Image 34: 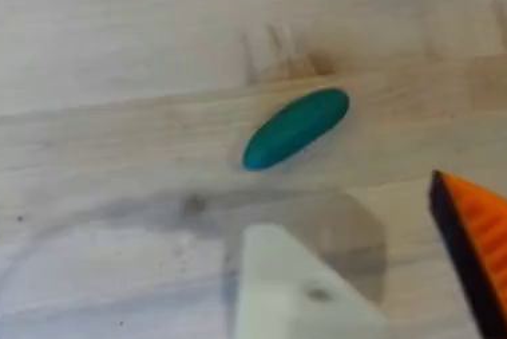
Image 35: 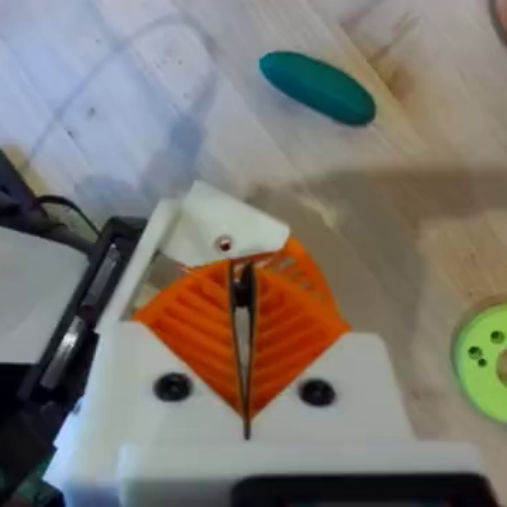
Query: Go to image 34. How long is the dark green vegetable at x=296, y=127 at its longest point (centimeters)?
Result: 9.2 cm.
